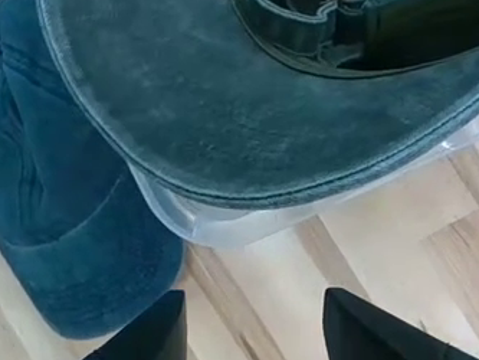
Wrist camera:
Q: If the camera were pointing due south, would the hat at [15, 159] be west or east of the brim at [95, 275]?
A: east
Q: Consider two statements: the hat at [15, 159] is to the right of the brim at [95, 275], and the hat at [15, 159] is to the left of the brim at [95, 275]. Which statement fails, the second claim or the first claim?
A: the first claim
